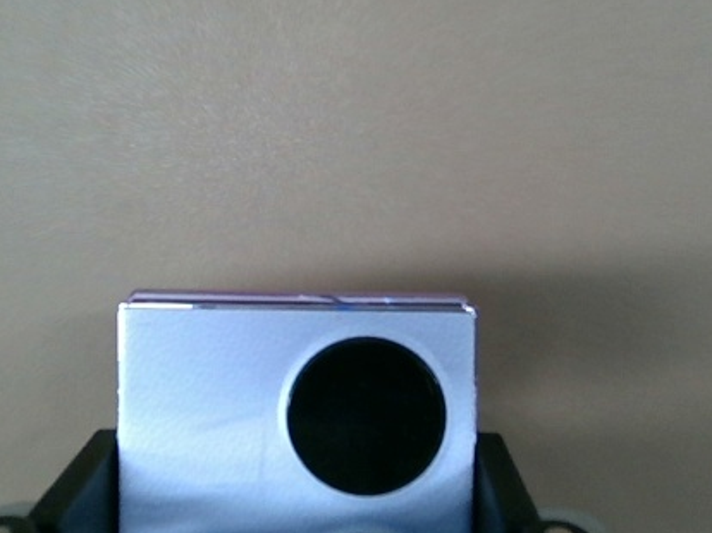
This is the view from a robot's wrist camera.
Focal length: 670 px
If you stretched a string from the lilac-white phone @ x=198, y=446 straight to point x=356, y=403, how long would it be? Straight-line distance, the lilac-white phone @ x=198, y=446 to point x=356, y=403: 35 mm.
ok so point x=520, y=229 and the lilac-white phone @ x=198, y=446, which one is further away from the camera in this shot Of point x=520, y=229 and the lilac-white phone @ x=198, y=446, the more remote from the camera is point x=520, y=229.
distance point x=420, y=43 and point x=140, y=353 The 3D distance between point x=420, y=43 and point x=140, y=353 comes to 108 mm.
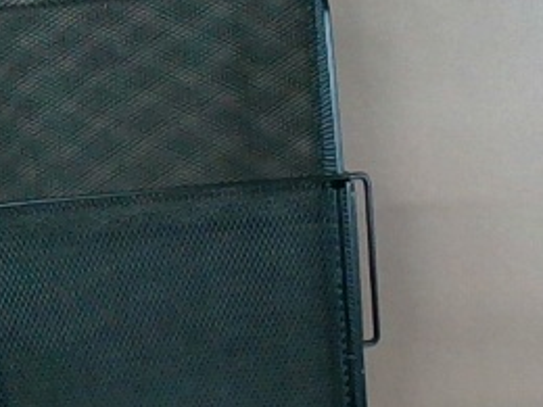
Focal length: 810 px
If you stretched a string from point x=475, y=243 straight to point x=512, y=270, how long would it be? Straight-line distance, point x=475, y=243 to point x=512, y=270: 33 mm.
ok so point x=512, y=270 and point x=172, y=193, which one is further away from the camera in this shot Of point x=512, y=270 and point x=172, y=193, the more remote from the camera is point x=512, y=270.
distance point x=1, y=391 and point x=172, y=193 The 3D distance between point x=1, y=391 and point x=172, y=193 comes to 233 mm.
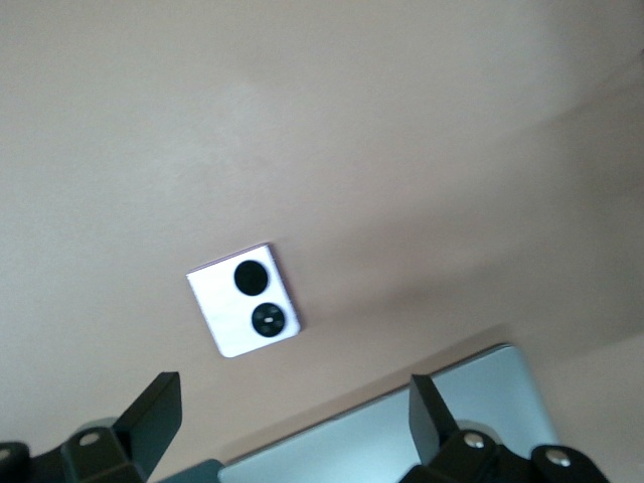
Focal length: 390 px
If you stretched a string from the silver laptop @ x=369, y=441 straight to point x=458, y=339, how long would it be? Straight-line distance, the silver laptop @ x=369, y=441 to point x=458, y=339: 129 mm.
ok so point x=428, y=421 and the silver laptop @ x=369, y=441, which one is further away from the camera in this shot Of point x=428, y=421 and the silver laptop @ x=369, y=441, the more remote from the camera is the silver laptop @ x=369, y=441.
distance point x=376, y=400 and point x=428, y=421 The 3D distance between point x=376, y=400 and point x=428, y=421 comes to 263 mm.
